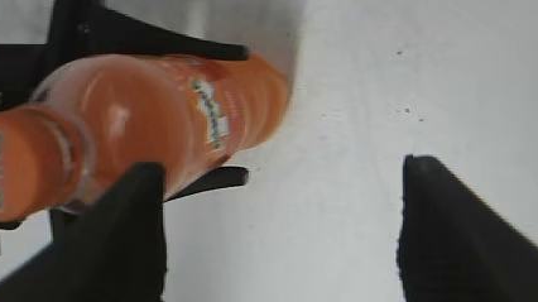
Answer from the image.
- range to the cap at 15,163 from gripper tips: 0.083 metres.
